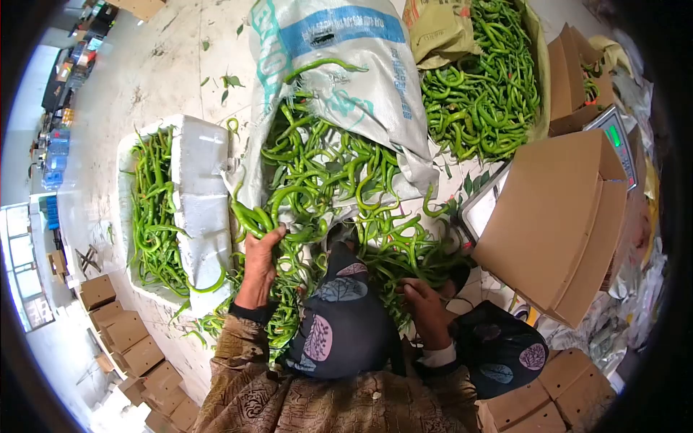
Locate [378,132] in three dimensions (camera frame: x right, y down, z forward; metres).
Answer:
(0.096, -0.171, 0.507)

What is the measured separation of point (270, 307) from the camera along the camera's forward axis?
66.9 cm

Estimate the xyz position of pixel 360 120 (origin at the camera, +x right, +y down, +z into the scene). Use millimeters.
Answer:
(55, -207, 519)

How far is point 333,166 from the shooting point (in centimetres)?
63.6

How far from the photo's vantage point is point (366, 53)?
44.6 centimetres

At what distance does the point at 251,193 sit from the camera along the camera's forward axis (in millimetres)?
581

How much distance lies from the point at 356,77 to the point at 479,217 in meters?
0.486

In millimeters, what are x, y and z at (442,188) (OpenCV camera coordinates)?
(310, -46, 616)

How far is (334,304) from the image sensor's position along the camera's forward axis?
0.227m

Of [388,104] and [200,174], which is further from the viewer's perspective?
[200,174]

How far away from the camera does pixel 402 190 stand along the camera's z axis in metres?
0.591

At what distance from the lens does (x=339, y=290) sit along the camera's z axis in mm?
241

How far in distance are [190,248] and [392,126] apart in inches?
23.12

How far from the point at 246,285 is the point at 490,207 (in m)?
0.614

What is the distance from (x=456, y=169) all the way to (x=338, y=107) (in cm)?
38.9

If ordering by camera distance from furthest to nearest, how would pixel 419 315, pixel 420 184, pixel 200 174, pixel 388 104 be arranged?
pixel 200 174 > pixel 420 184 > pixel 388 104 > pixel 419 315

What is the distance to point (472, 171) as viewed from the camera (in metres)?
0.591

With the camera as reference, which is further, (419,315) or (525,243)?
(525,243)

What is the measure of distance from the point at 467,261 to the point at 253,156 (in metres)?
0.695

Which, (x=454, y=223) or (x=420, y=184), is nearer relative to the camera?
(x=420, y=184)

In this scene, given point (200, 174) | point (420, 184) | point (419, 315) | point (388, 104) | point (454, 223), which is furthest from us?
point (454, 223)

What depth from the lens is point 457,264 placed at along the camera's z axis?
594mm

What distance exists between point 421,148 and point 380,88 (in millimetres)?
166
